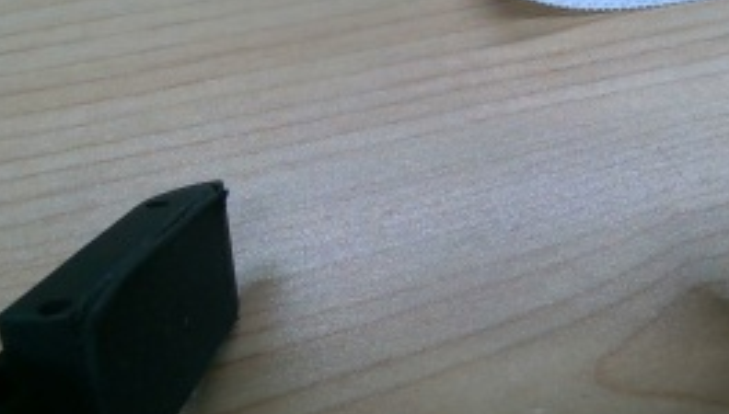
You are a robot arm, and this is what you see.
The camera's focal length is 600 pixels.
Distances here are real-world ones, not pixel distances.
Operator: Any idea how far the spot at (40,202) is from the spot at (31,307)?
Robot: ~6.2 cm
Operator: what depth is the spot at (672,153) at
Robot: It's 10.8 cm away.
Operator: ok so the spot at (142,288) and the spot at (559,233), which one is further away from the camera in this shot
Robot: The spot at (559,233) is the farther one.
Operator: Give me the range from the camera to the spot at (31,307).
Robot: The depth is 6.1 cm.
